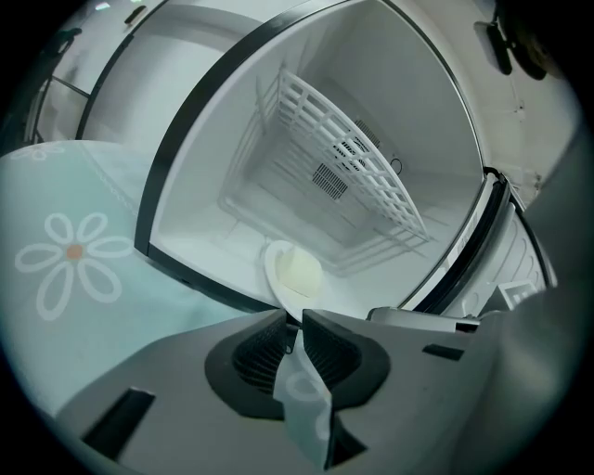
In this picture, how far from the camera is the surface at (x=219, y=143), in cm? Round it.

11 cm

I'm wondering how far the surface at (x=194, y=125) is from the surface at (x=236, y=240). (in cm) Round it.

15 cm

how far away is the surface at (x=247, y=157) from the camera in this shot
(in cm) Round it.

22 cm

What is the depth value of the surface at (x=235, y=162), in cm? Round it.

19 cm

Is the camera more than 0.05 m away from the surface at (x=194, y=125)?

yes

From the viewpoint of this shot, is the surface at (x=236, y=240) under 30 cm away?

yes

